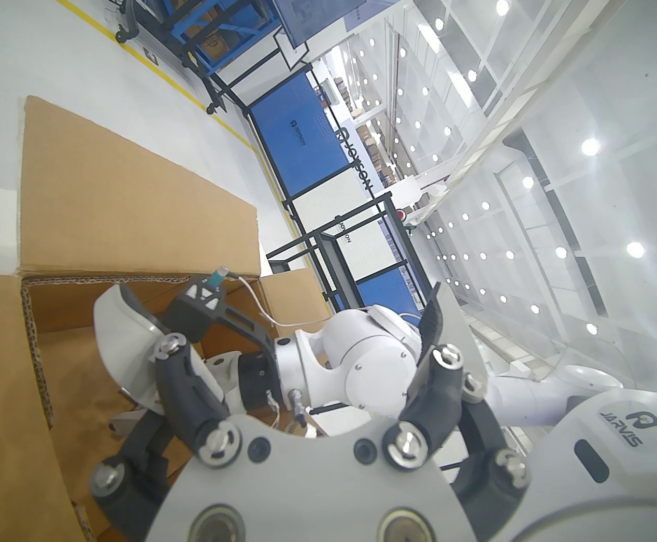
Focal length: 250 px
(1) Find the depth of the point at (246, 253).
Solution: Somewhere near 14.5 in.
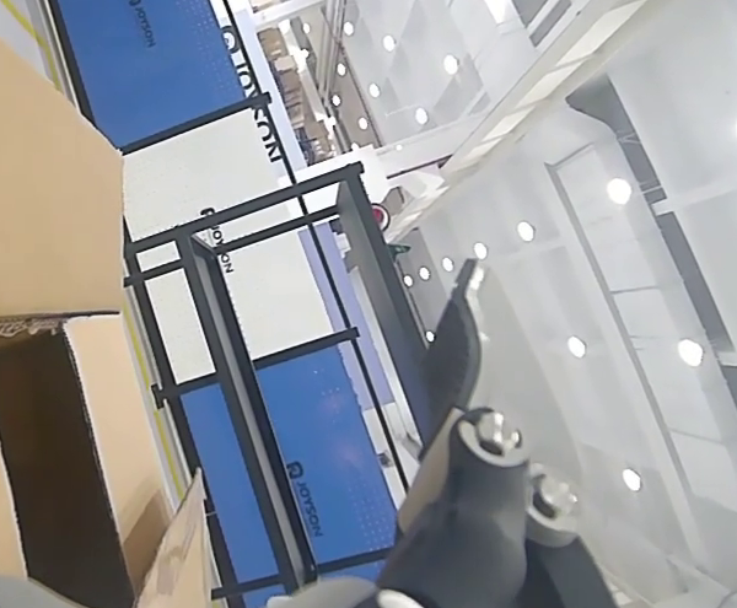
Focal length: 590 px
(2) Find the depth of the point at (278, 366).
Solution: Somewhere near 123.9 in.
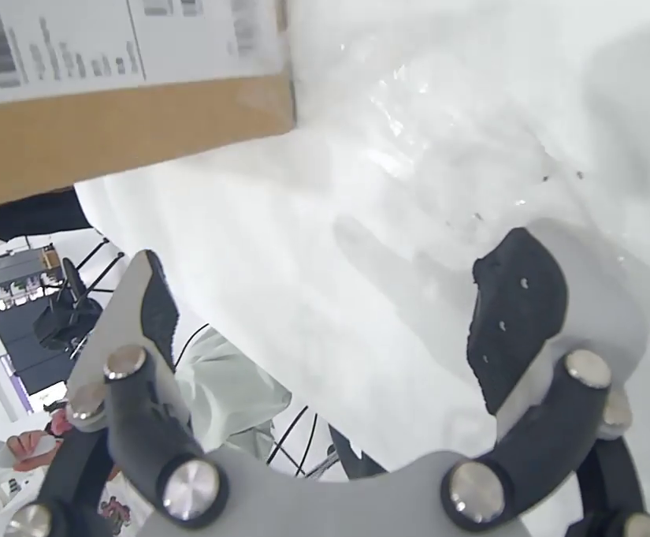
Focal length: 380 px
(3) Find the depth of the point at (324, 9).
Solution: Somewhere near 4.6 in.
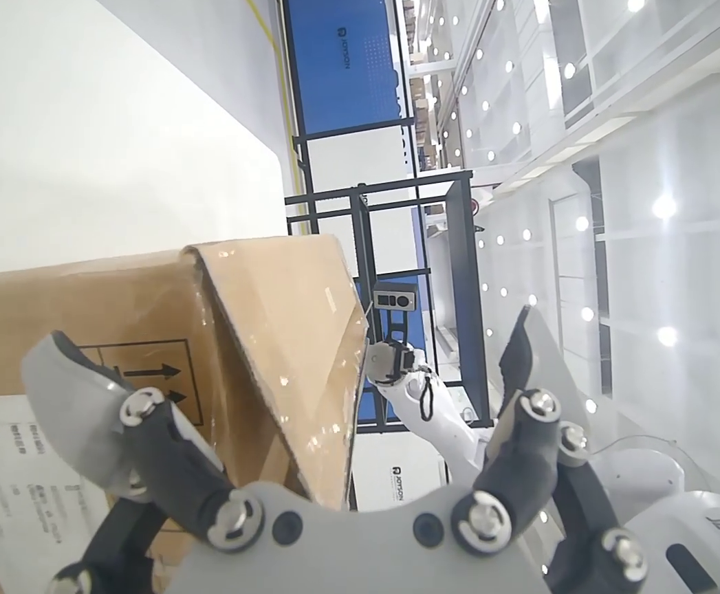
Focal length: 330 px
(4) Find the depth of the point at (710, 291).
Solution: Somewhere near 129.4 in.
